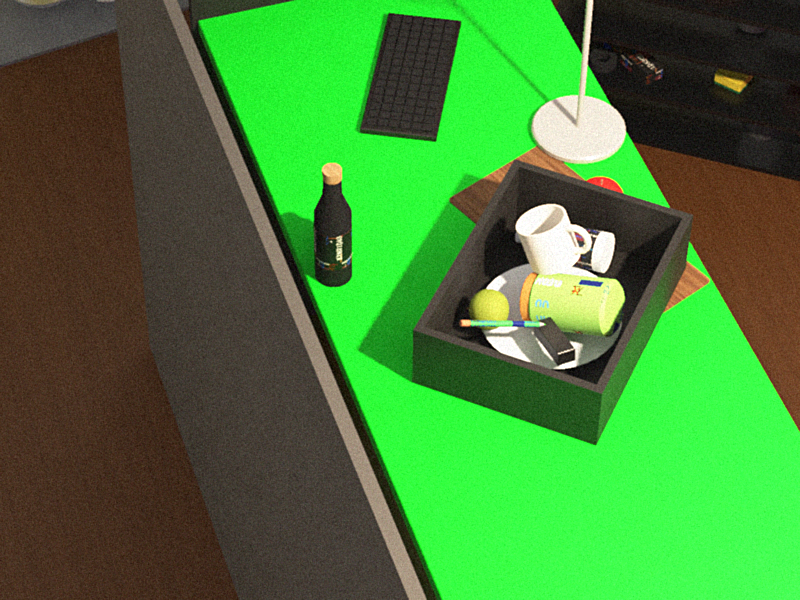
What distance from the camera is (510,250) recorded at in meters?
3.831

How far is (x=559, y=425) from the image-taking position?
3.568 meters

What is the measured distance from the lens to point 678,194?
511.3 cm

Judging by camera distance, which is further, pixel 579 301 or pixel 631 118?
pixel 631 118

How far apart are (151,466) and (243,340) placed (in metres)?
1.021

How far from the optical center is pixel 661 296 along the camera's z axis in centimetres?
368.5

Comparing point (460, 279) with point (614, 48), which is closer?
point (460, 279)

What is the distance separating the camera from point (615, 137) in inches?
157.23

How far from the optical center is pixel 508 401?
140.92 inches

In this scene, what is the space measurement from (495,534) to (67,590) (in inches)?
48.18

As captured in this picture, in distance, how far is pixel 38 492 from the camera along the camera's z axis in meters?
4.555

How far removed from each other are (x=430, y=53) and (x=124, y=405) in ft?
3.411

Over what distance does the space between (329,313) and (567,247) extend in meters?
0.391

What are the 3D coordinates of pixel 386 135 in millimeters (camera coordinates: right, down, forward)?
(-23, -276, 4010)

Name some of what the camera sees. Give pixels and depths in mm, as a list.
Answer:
- keyboard (411,77): 4088 mm
- mug (550,239): 3627 mm

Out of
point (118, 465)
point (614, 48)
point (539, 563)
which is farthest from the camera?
point (614, 48)

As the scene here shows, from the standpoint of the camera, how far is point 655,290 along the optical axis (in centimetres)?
362.0

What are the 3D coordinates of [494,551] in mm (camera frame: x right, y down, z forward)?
(136, 361, 3435)
